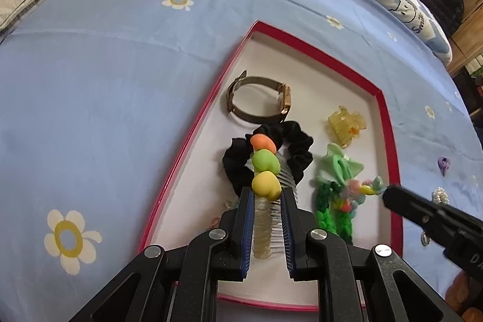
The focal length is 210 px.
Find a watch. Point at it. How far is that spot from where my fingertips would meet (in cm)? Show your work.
Where the fingertips would meet: pixel (266, 195), depth ≈ 13.1 cm
Watch: pixel (285, 98), depth ≈ 19.6 cm
Forward = object depth − fingertip depth = 19.6 − 13.1 = 6.5 cm
Right of the fingertips ≈ 1.8 cm
Down from the fingertips ≈ -7.3 cm
Total distance = √(forward² + right² + down²) = √(6.5² + 1.8² + (-7.3)²) = 9.9 cm
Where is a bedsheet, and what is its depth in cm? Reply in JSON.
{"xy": [108, 72], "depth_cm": 15.4}
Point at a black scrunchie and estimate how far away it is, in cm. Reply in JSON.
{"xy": [240, 176], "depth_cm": 15.1}
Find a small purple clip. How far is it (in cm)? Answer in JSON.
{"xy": [444, 162], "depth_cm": 33.5}
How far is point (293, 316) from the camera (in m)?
0.12
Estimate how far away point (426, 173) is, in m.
0.30
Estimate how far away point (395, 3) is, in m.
0.67
